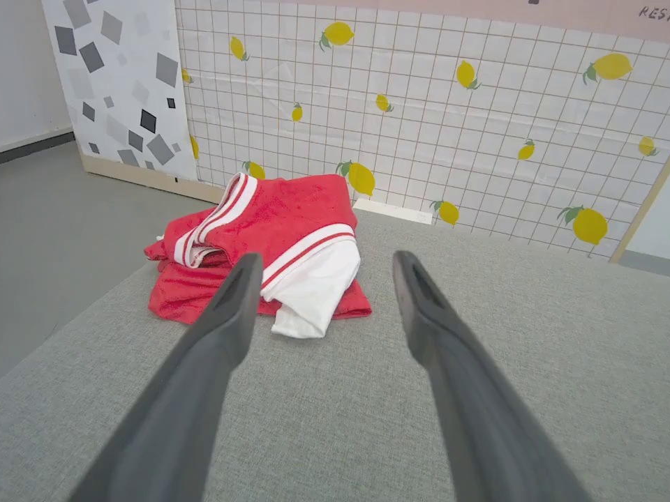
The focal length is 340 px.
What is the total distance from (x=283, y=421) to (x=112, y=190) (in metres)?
1.38

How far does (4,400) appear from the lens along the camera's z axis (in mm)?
227

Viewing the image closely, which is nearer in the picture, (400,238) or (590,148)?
(400,238)

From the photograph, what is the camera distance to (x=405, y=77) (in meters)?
0.81

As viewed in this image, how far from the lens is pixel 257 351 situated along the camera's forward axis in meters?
0.26

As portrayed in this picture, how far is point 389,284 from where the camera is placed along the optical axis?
0.34 metres

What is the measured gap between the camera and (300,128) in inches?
37.79

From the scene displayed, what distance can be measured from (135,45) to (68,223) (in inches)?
24.22

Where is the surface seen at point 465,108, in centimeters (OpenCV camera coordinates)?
(31.3, -34.3, 81.7)

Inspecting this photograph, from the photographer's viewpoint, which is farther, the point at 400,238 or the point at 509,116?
the point at 509,116

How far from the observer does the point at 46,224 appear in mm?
1052

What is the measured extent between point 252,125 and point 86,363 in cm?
88.4

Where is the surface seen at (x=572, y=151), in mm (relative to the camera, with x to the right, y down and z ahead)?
(552, -232, 802)

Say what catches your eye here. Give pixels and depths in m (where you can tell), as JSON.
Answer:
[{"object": "pink band", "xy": [497, 8]}, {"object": "crumpled garment", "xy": [294, 217], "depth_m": 0.324}, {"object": "lemon-print screen", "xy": [461, 139], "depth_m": 0.855}]

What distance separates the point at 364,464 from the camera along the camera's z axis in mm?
205

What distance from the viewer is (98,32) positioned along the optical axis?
970 millimetres

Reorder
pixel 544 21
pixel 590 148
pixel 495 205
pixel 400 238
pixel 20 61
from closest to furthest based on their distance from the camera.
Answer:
pixel 400 238 < pixel 544 21 < pixel 590 148 < pixel 495 205 < pixel 20 61

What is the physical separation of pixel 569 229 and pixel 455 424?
1014 mm
